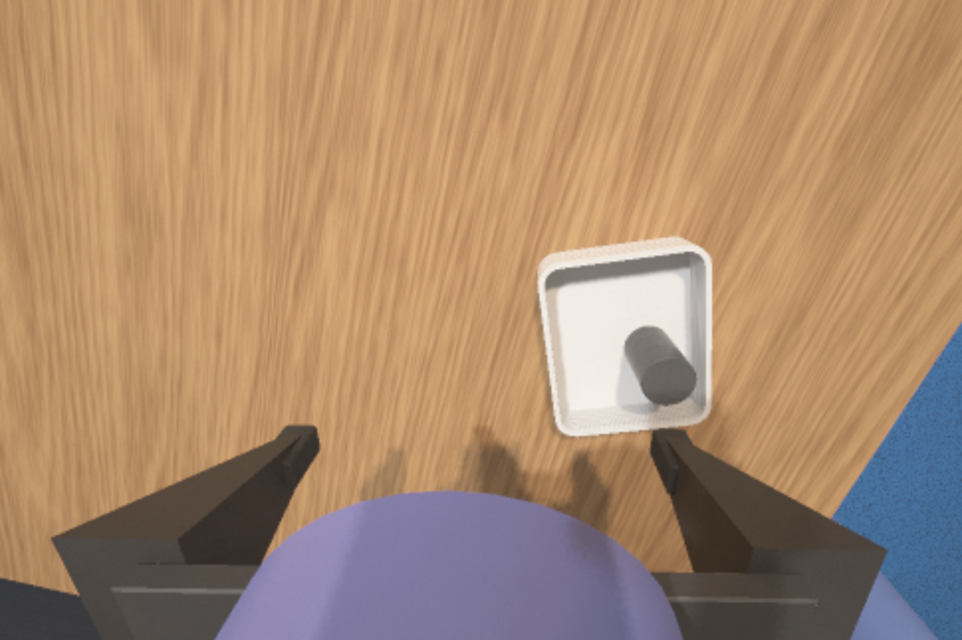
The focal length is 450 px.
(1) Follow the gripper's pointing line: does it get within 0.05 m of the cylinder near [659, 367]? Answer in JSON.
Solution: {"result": false}
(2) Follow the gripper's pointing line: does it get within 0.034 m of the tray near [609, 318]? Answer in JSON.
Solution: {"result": false}
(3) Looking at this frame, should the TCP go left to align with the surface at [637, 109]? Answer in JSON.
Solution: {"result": false}
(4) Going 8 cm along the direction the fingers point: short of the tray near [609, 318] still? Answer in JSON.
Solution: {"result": true}
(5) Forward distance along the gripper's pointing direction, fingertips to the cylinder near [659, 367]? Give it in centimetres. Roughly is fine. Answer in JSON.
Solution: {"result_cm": 8}
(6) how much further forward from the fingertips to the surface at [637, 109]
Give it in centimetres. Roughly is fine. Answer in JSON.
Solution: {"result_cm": 13}
